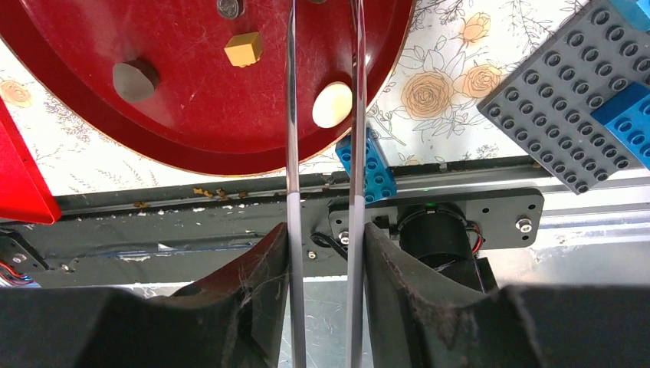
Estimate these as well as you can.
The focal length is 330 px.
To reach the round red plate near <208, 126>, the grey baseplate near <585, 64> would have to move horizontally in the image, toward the left.
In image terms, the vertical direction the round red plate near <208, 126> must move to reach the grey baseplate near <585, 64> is up.
